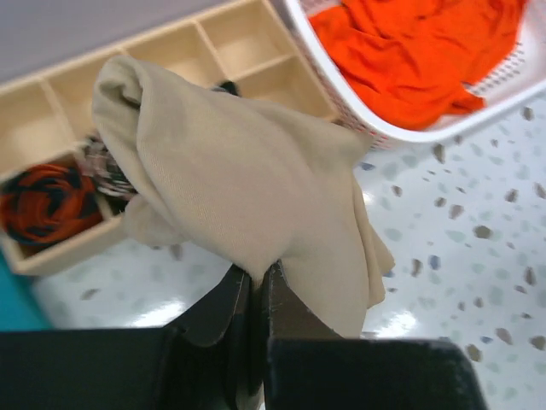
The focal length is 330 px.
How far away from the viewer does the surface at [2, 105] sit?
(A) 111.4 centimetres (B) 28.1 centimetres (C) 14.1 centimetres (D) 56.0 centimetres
B
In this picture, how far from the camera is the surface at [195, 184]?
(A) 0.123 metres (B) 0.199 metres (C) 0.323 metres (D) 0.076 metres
A
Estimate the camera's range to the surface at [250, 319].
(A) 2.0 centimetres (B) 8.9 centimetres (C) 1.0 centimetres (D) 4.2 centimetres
B
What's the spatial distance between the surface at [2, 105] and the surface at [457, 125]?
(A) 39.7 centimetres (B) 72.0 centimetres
A
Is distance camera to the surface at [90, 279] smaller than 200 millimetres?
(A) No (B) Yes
A
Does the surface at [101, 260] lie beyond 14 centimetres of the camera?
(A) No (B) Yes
B
